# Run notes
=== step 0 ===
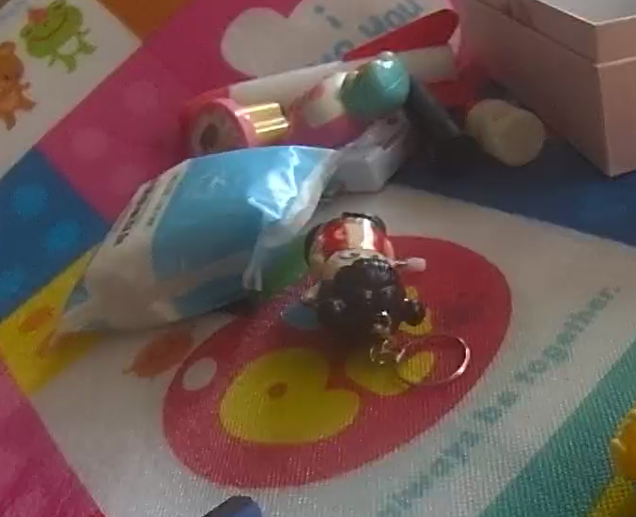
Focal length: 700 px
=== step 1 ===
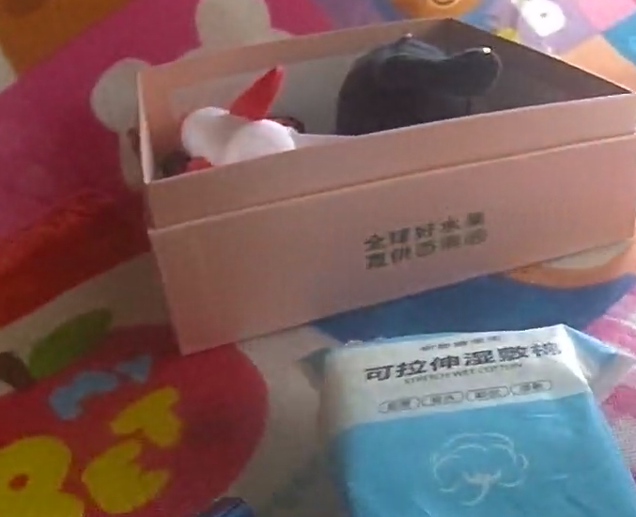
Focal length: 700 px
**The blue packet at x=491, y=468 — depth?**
Estimated at 121 millimetres.

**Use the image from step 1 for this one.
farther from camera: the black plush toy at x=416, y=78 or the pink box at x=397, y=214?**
The black plush toy, by depth.

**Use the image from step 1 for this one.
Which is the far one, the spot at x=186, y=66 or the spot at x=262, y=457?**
The spot at x=186, y=66, it's more distant.

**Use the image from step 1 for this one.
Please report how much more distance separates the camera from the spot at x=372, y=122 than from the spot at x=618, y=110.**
Something like 68 millimetres.

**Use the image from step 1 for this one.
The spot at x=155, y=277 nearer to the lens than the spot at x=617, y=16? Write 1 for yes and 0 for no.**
1

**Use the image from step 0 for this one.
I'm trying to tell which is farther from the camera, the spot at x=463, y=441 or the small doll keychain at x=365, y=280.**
I think the small doll keychain at x=365, y=280.

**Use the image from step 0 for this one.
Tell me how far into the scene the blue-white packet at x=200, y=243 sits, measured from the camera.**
I'd say 269 millimetres.

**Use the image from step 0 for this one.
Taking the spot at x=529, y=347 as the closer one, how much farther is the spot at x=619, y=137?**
Around 55 millimetres deeper.

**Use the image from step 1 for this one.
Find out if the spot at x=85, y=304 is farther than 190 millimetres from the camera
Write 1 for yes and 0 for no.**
1

